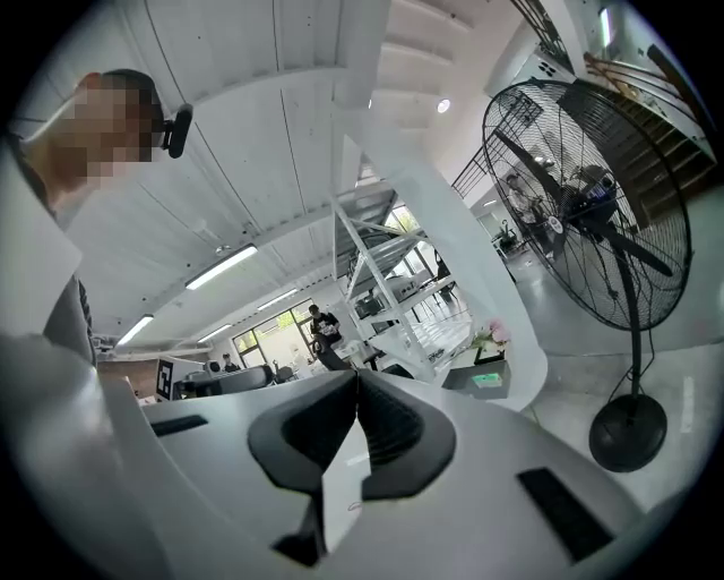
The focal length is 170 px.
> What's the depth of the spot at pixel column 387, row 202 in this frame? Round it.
About 146 cm.
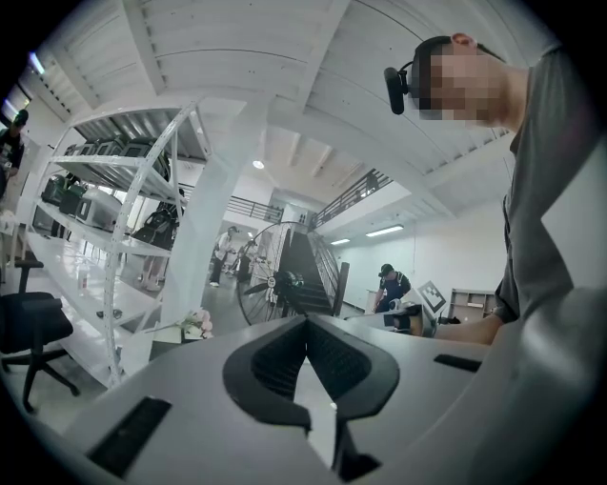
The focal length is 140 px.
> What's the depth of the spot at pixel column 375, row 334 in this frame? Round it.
About 7 cm.
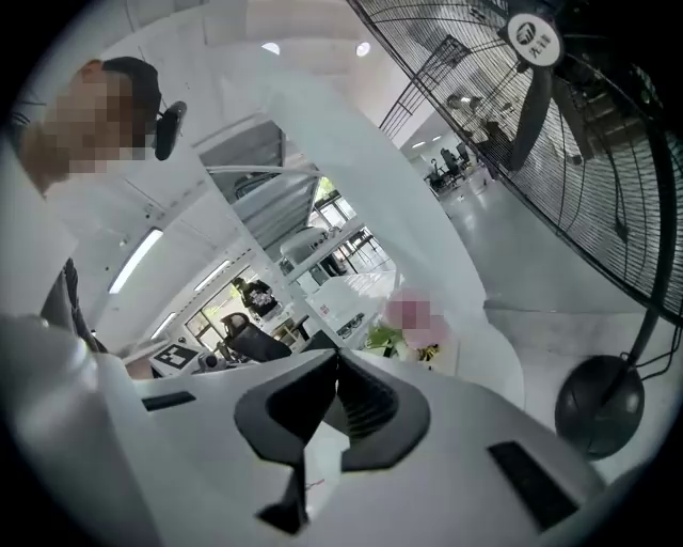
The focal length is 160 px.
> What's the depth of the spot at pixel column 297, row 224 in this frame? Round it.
About 158 cm.
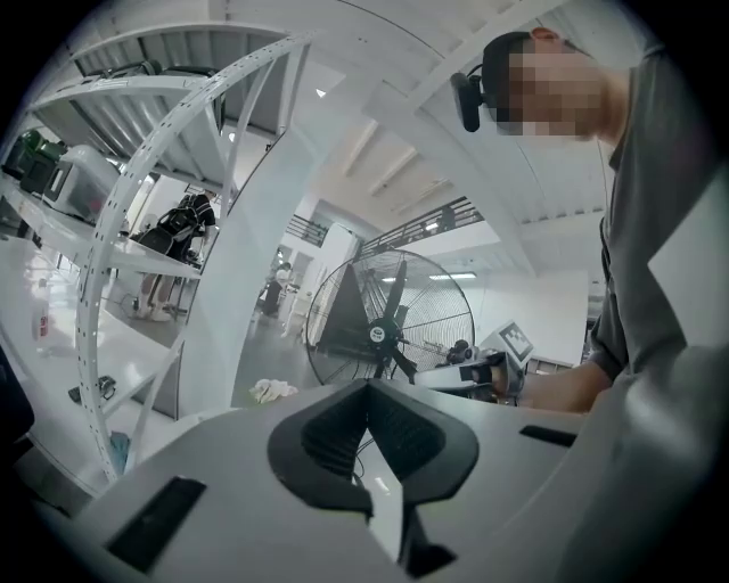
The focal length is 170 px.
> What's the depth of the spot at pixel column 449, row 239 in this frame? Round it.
About 289 cm.
